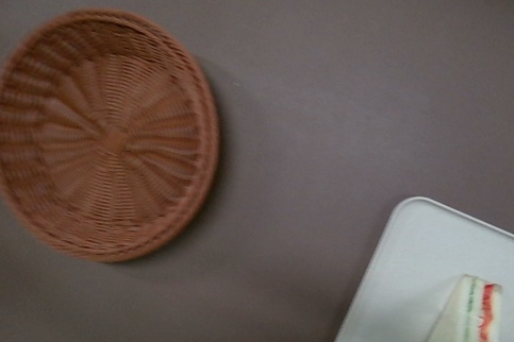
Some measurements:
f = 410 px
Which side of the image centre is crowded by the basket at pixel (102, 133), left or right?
left
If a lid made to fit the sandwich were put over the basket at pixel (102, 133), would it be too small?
yes
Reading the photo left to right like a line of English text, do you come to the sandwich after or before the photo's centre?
after
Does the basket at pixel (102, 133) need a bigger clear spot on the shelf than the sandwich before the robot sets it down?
yes
